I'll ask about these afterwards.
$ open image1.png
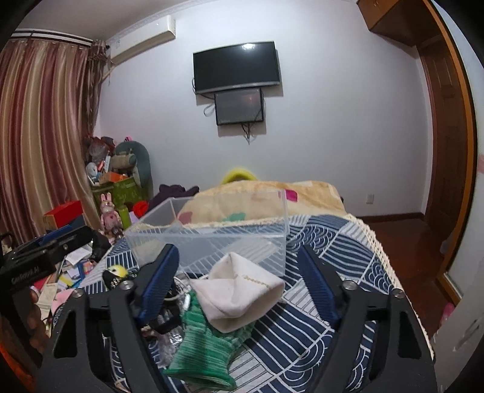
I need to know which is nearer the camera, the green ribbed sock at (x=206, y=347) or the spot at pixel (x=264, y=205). The green ribbed sock at (x=206, y=347), I think.
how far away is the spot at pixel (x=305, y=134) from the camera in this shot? It's 1.44 m away.
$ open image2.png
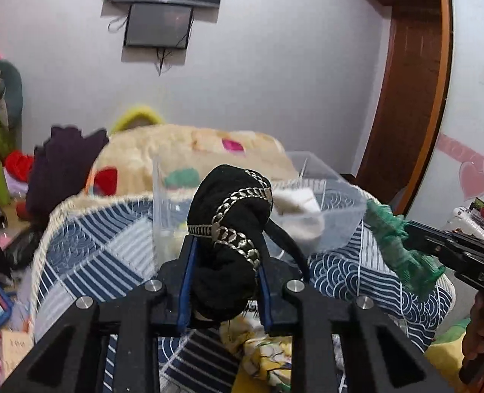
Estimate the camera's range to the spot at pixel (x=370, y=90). Close to 1.96 m.
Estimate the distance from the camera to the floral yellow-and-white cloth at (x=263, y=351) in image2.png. Approximately 0.13 m.
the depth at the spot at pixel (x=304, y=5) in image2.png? Maybe 1.30 m.
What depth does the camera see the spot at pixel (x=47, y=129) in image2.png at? 1.12 m.
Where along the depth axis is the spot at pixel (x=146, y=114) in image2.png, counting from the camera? About 1.36 m.
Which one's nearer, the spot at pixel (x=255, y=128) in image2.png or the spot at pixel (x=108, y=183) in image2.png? The spot at pixel (x=108, y=183) in image2.png, by the look of it.
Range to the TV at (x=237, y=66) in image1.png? It's about 1.28 m away.
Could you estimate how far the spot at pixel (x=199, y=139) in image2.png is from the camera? I'd say 0.78 m.
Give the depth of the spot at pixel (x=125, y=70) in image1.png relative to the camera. About 1.45 m.
